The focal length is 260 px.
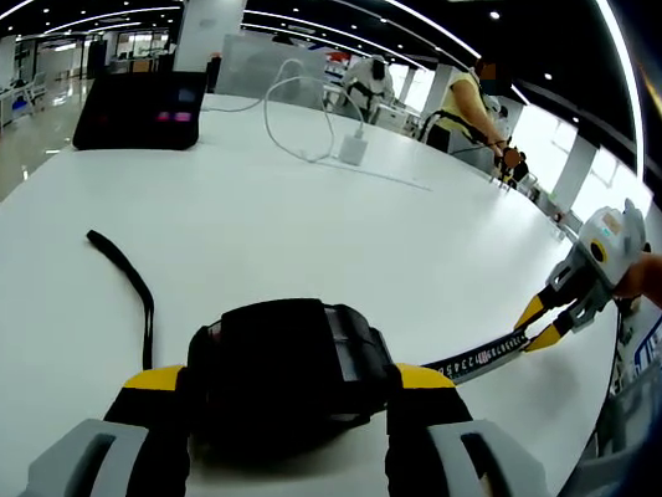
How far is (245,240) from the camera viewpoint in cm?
23.9

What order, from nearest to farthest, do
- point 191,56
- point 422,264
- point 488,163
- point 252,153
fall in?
point 422,264 < point 252,153 < point 488,163 < point 191,56

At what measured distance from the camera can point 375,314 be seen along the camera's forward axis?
0.220 metres

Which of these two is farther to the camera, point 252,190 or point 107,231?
point 252,190

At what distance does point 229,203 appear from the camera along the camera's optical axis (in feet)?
0.914

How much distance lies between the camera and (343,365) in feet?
0.247

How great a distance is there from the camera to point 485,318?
0.872 feet

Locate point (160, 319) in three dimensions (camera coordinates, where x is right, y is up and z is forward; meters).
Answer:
(-0.115, -0.050, 0.148)

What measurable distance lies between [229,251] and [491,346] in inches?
10.39

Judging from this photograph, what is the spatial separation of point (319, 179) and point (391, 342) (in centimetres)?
28.0

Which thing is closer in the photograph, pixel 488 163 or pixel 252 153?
pixel 252 153

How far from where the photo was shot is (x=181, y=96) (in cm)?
32.3

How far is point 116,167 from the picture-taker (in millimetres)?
265

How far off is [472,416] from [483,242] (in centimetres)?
36.3

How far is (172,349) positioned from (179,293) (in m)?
0.048

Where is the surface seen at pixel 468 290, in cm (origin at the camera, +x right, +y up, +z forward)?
(17.6, -5.2, 29.8)

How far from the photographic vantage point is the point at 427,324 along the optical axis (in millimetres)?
230

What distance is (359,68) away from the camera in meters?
2.100

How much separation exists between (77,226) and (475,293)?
461mm

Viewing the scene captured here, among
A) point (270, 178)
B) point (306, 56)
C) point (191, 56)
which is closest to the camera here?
point (270, 178)

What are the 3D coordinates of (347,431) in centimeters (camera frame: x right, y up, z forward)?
(1.4, -11.3, 13.5)

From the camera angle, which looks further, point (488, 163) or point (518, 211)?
point (488, 163)

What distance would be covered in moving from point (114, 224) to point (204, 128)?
1.169ft
